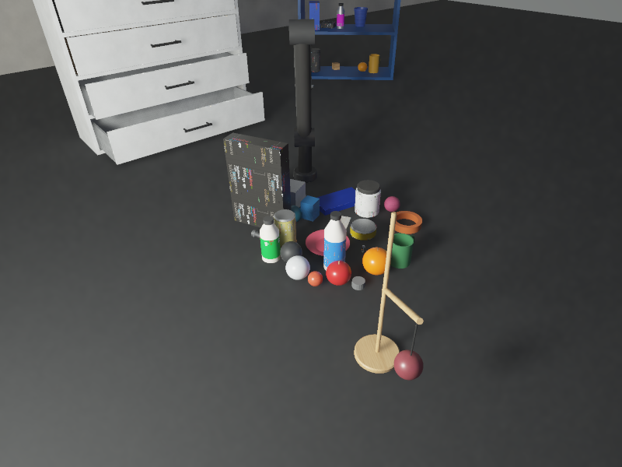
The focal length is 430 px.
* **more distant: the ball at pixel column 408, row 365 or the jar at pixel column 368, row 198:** The jar
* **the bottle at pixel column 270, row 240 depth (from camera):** 1.27 m
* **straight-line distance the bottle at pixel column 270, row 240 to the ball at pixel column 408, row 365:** 0.61 m
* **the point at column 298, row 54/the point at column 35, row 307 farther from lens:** The point at column 298, row 54
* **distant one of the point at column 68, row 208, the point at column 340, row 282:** The point at column 68, row 208
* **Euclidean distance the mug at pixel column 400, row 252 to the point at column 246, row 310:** 0.47 m
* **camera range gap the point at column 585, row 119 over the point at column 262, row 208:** 0.81 m
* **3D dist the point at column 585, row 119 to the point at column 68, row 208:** 2.43 m
